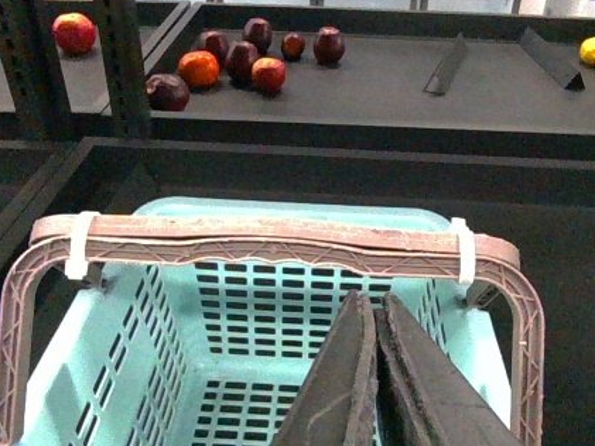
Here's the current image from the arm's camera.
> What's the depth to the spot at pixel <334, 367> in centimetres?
7.7 cm.
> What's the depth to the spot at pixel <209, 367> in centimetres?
57.9 cm.
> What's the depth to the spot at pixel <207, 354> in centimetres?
57.6 cm.
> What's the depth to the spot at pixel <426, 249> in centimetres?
28.8 cm.
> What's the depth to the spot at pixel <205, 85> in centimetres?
120.2 cm.
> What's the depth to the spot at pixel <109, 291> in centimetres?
41.0 cm.
